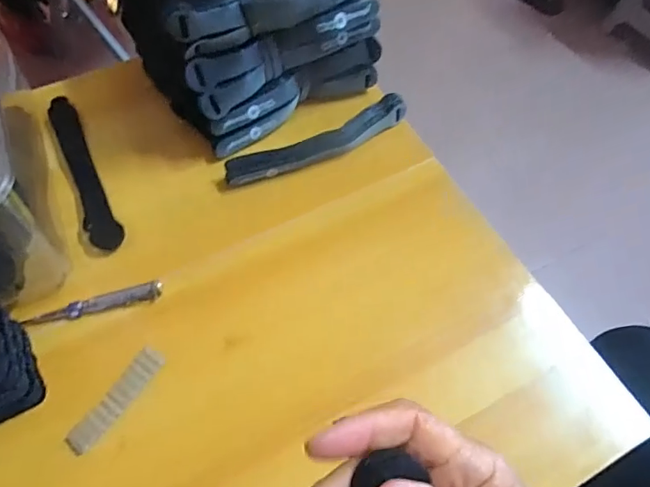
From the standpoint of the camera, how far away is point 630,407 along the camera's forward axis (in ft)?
1.167

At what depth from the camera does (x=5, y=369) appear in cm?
34.2

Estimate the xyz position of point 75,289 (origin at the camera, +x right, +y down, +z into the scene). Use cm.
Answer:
(-21.7, 4.0, 41.9)

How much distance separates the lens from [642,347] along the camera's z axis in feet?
1.380

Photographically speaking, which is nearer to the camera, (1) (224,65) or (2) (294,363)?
(2) (294,363)

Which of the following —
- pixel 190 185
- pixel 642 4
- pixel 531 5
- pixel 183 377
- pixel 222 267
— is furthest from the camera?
pixel 531 5

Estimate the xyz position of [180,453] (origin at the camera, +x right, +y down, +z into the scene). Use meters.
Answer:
(-0.106, 0.154, 0.351)

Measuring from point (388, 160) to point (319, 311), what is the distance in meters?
0.213

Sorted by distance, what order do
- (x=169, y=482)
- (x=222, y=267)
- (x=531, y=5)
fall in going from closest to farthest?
(x=169, y=482) < (x=222, y=267) < (x=531, y=5)

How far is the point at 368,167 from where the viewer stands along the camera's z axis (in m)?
0.523

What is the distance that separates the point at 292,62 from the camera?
47.0 cm

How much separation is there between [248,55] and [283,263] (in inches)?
7.98

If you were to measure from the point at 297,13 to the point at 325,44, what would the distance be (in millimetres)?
45

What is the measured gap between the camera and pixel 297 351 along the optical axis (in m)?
0.381

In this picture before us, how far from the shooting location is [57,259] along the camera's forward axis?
42.1cm

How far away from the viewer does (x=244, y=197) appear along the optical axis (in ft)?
1.554

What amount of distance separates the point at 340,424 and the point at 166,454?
22.1 centimetres

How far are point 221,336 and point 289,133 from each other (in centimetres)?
24.3

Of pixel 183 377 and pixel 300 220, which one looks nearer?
pixel 183 377

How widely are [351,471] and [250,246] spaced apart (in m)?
0.259

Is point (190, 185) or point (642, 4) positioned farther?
point (642, 4)

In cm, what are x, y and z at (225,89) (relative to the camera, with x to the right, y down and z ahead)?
(-9.6, -14.9, 46.0)

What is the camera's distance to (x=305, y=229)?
1.379 feet
